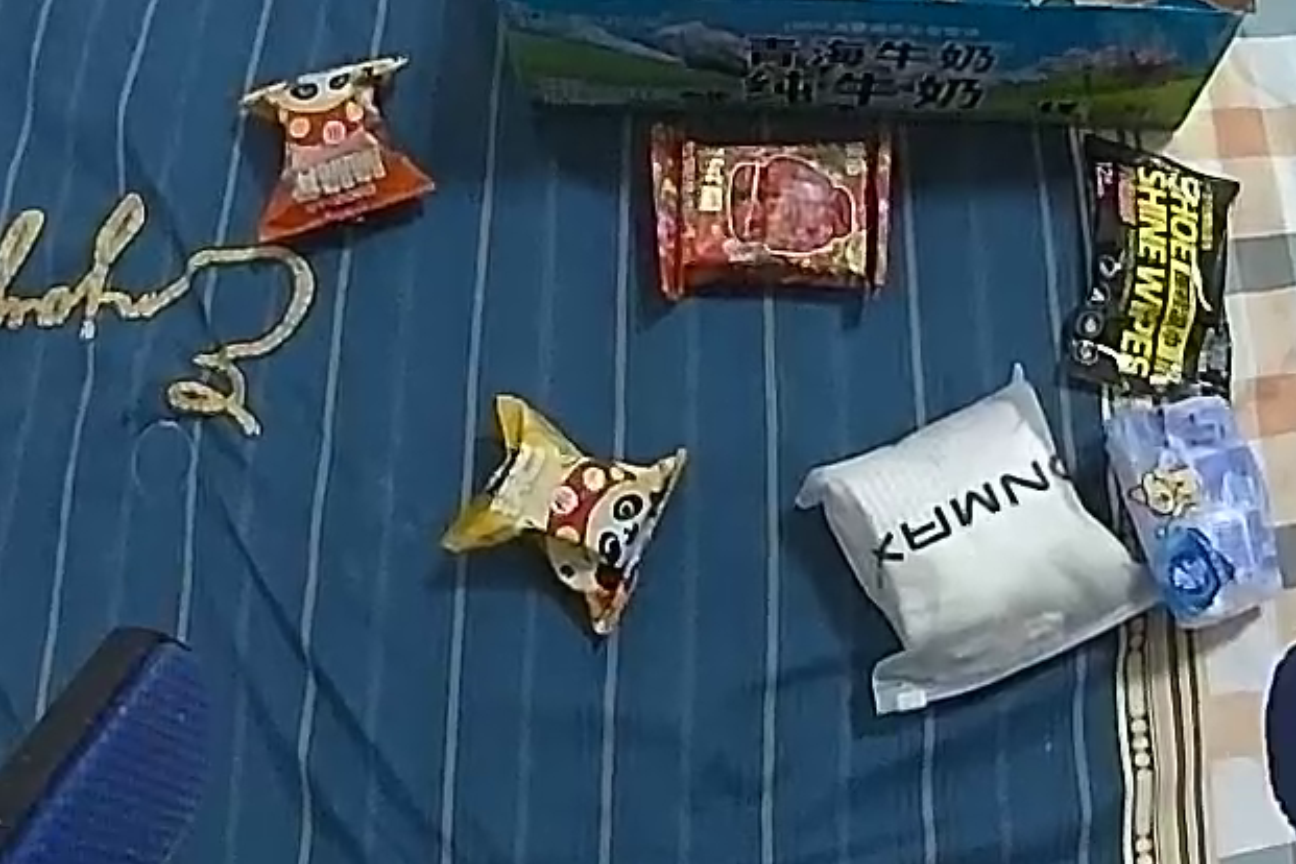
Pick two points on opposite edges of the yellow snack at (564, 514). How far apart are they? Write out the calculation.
Real span ≈ 6.9 cm
Edges: (484, 485), (645, 544)
Span in the image = √((645 − 484)² + (544 − 485)²) = 171 px
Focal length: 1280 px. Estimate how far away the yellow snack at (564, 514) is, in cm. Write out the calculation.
Distance from the camera = focal length × real span / span in the image = 1280 × 6.9 / 171 = 51.6 cm
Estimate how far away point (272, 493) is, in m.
0.54
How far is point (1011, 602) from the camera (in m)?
0.48
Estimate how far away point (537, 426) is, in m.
0.52
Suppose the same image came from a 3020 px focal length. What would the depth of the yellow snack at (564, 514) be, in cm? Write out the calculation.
Distance from the camera = focal length × real span / span in the image = 3020 × 6.9 / 171 = 121.9 cm
